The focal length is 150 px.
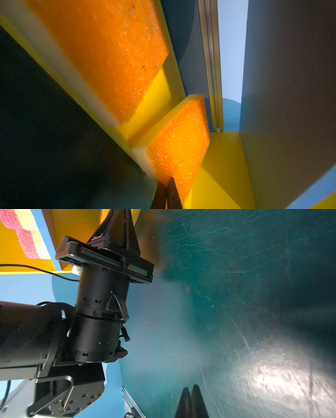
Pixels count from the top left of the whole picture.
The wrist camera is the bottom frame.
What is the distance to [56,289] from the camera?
0.746 m

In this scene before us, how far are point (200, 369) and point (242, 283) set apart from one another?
0.113m

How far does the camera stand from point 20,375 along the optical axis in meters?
0.169

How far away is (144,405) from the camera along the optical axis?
466 mm

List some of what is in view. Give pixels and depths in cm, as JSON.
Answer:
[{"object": "bare green mat", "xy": [274, 302], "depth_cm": 9.4}]

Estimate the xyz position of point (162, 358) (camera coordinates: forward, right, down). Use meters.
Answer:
(0.287, -0.008, 0.077)

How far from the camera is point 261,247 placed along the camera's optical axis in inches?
3.77

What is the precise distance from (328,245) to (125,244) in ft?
0.598

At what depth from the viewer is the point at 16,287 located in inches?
27.30

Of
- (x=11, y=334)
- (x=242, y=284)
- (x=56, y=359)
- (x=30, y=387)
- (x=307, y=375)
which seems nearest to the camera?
(x=307, y=375)

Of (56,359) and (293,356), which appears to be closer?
(293,356)

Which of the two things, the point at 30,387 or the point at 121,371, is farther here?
the point at 121,371

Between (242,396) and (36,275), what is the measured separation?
0.883m

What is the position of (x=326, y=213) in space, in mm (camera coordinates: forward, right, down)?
(64, 80, -48)

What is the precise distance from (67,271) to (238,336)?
17.73 inches

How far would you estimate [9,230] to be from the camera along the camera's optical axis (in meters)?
0.389

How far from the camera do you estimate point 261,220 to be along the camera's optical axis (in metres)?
0.092

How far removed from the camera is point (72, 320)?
17.9 centimetres
